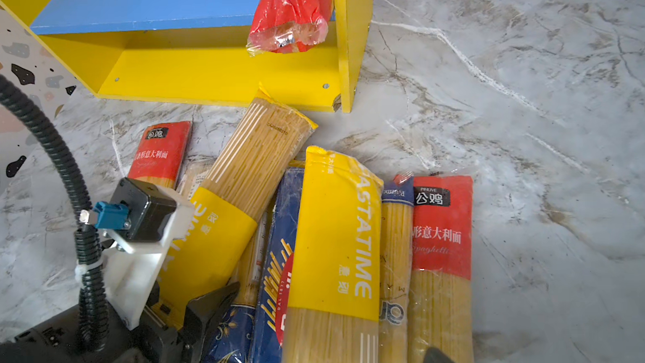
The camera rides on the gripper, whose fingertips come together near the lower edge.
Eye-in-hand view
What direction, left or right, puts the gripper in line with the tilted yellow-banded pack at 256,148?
Left

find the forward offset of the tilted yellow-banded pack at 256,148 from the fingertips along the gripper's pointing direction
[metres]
0.246 m

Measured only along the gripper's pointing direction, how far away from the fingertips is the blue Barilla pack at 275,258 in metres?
0.171 m

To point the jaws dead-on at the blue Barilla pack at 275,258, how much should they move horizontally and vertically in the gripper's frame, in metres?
0.005 m left and 0.091 m down

